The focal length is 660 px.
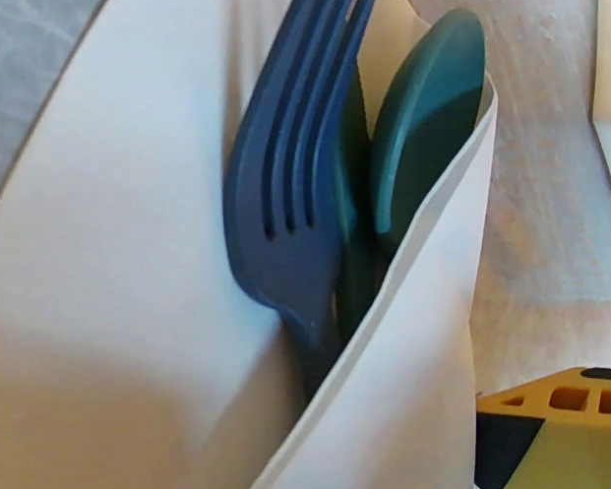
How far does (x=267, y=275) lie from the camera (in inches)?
3.68

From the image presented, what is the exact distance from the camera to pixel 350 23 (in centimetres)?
10.2

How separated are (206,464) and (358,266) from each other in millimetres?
38

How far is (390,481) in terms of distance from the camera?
10.6 centimetres

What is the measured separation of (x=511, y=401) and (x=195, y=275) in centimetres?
9.7

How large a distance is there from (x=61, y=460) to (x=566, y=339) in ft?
0.69

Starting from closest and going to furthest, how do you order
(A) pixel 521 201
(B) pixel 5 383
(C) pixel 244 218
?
1. (B) pixel 5 383
2. (C) pixel 244 218
3. (A) pixel 521 201

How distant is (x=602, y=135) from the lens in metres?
0.26

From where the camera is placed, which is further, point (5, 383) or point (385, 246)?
point (385, 246)

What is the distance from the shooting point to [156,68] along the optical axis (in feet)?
0.27

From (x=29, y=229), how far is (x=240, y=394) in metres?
0.04

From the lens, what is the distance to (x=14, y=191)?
0.07 meters

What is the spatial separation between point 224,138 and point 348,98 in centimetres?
2.4

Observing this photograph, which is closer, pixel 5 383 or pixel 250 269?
pixel 5 383

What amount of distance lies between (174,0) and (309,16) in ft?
0.08

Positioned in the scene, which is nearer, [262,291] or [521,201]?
[262,291]

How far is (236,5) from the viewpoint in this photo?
0.09 metres

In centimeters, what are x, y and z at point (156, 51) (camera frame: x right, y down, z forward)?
(-1.9, -2.5, 8.2)

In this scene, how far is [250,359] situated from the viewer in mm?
98

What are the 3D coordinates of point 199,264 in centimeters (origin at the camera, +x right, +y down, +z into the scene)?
(-1.4, 0.3, 9.0)

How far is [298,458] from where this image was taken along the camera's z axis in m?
0.09

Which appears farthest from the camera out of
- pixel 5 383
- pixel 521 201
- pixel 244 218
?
pixel 521 201

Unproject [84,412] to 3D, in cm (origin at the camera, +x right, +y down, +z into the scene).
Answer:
(-2.7, 2.1, 7.7)
